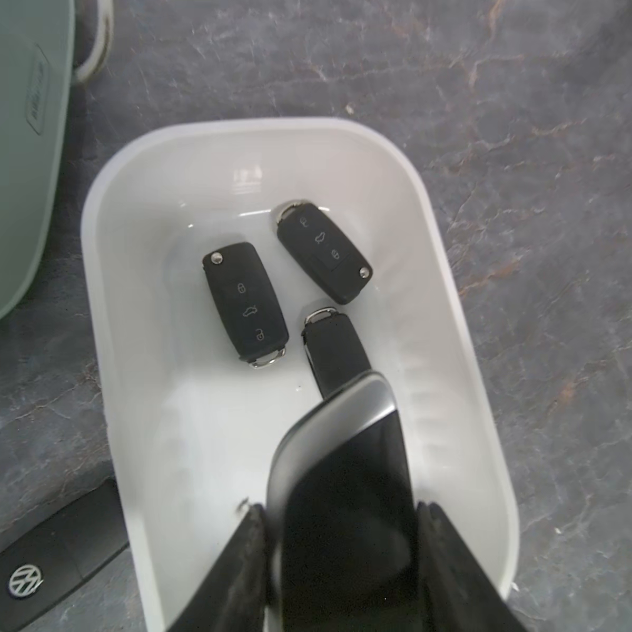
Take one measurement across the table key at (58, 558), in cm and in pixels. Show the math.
Real size ≈ 3.4 cm
Edge pixels: (35, 526), (80, 587)
Size in the image = sqrt((80 - 35)^2 + (587 - 526)^2) = 76 px
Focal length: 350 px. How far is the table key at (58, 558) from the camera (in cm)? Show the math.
Distance from the camera = focal length * real size / size in the image = 350 * 3.4 / 76 = 15.7 cm
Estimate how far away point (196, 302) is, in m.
0.211
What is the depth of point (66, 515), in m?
0.167
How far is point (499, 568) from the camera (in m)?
0.166
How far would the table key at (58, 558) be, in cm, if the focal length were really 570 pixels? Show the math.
Distance from the camera = focal length * real size / size in the image = 570 * 3.4 / 76 = 25.5 cm
